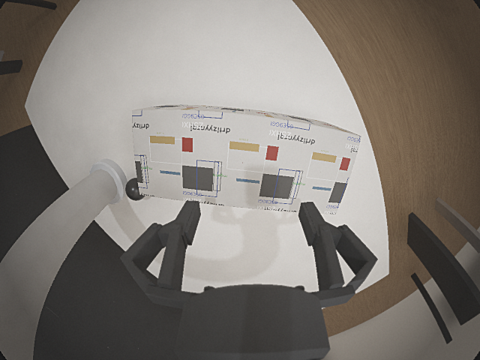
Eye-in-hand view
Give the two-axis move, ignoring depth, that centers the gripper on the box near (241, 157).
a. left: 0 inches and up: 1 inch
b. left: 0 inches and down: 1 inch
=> a.
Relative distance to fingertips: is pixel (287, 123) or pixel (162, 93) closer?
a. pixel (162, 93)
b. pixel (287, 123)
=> b.
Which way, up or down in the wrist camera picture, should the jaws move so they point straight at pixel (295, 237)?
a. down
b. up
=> a.
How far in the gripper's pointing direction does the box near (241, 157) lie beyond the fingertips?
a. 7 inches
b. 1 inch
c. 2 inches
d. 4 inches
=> c.
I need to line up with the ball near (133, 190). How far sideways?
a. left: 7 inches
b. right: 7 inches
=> a.
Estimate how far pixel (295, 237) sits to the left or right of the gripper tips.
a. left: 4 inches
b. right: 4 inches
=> b.
